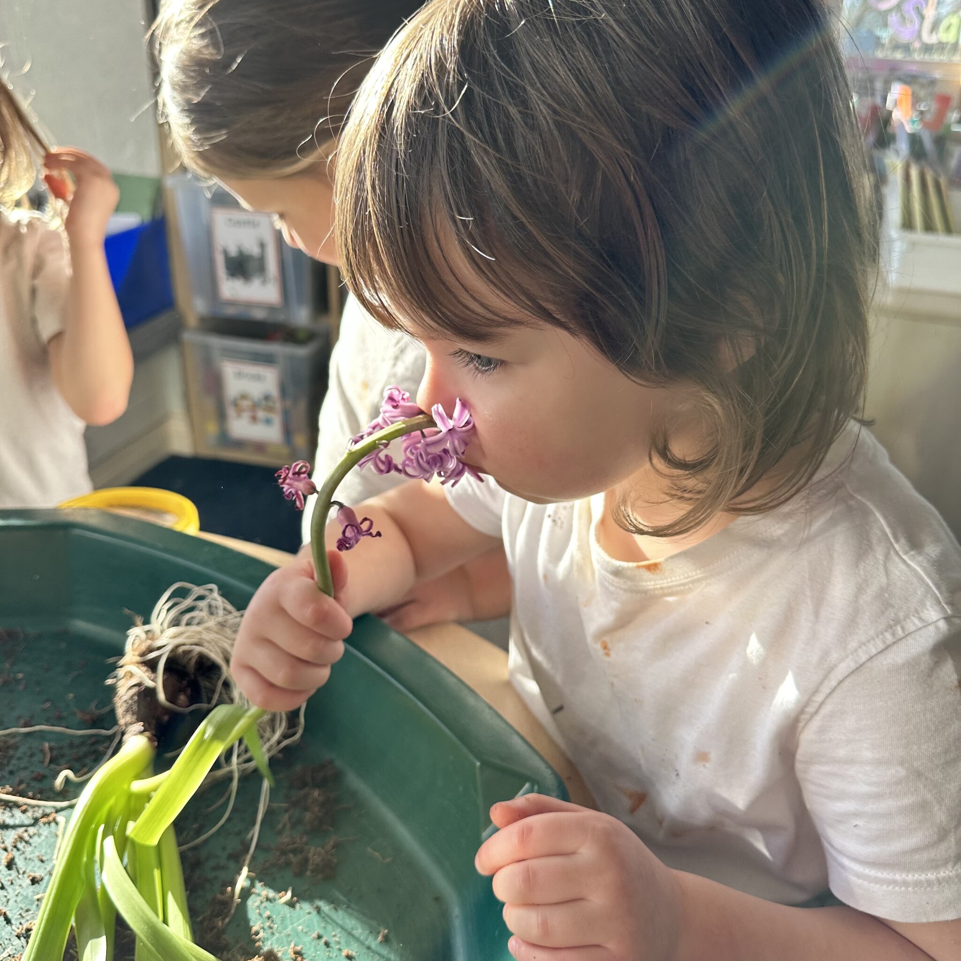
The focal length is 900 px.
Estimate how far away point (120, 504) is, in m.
0.818
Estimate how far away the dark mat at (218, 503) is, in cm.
178.4
